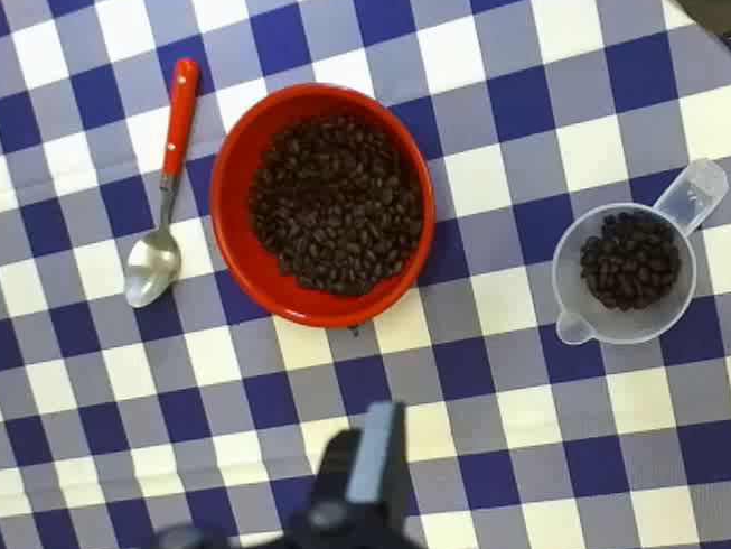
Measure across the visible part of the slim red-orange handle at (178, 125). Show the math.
Actual size ≈ 8.7 cm
Edges: (172, 175), (187, 59)
Size in the image = √((187 - 172)² + (175 - 59)²) = 117 px
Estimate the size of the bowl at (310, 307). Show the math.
Actual size ≈ 16.0 cm
Edges: (322, 84), (322, 326)
Size in the image = 326 - 84 = 242 px
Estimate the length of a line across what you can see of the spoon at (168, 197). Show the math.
Actual size ≈ 18.5 cm
Edges: (142, 306), (199, 75)
Size in the image = √((199 - 142)² + (306 - 75)²) = 238 px
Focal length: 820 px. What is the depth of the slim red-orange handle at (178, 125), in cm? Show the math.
Depth = focal length · actual size / size in the image = 820 · 8.7 / 117 = 61.0 cm
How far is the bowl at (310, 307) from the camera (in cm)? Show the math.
Depth = focal length · actual size / size in the image = 820 · 16.0 / 242 = 54.2 cm
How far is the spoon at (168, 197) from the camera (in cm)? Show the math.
Depth = focal length · actual size / size in the image = 820 · 18.5 / 238 = 63.7 cm
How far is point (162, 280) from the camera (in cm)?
65.2
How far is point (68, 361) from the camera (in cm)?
69.6
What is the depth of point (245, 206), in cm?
58.6
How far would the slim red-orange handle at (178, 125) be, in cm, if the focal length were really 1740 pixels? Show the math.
Depth = focal length · actual size / size in the image = 1740 · 8.7 / 117 = 129.4 cm
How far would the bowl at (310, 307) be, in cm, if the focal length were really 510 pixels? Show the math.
Depth = focal length · actual size / size in the image = 510 · 16.0 / 242 = 33.7 cm
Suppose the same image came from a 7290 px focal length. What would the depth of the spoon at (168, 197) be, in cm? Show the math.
Depth = focal length · actual size / size in the image = 7290 · 18.5 / 238 = 566.7 cm
